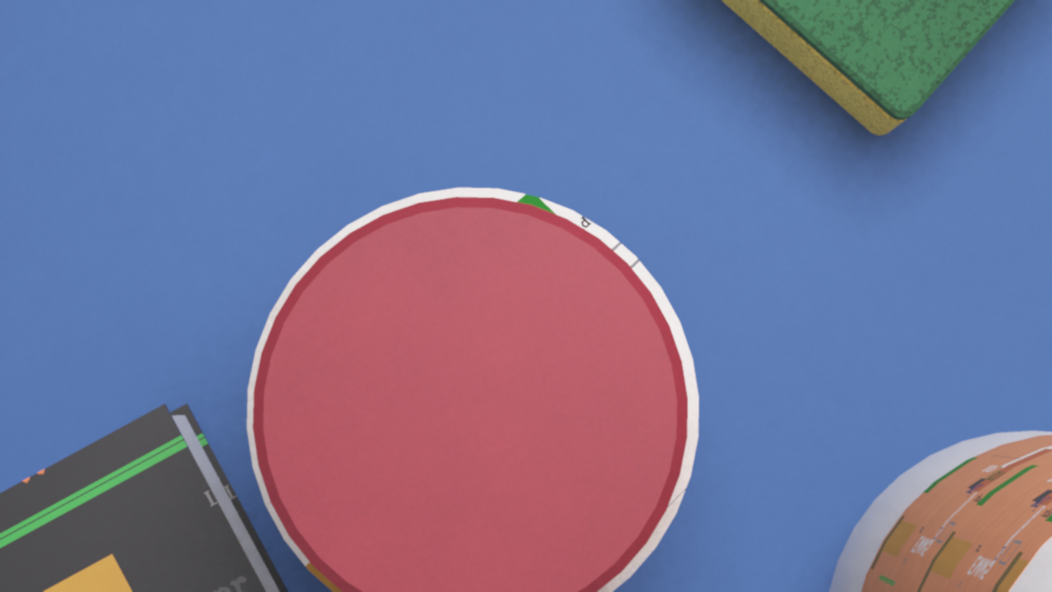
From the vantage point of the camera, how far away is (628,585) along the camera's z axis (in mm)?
481

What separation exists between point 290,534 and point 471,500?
31 millimetres

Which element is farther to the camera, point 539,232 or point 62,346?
point 62,346

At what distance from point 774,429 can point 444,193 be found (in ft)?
0.381

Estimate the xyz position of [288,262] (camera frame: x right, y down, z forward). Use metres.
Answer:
(-0.051, -0.007, 0.484)

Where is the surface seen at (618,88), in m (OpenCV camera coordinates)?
(0.020, -0.045, 0.486)

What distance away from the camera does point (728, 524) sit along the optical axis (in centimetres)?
48.1

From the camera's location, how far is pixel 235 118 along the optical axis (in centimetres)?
48.5

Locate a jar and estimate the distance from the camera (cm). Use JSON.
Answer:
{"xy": [472, 402], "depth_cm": 38.0}

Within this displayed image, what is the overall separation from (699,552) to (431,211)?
0.133 m

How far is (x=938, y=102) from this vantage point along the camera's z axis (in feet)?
1.593

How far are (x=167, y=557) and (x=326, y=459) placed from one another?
0.084 metres

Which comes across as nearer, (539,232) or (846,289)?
(539,232)

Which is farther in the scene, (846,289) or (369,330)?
(846,289)

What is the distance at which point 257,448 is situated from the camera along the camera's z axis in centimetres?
38.1

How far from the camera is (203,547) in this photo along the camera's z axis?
0.450 m

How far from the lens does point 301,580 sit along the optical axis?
481 millimetres

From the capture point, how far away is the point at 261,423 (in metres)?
0.380
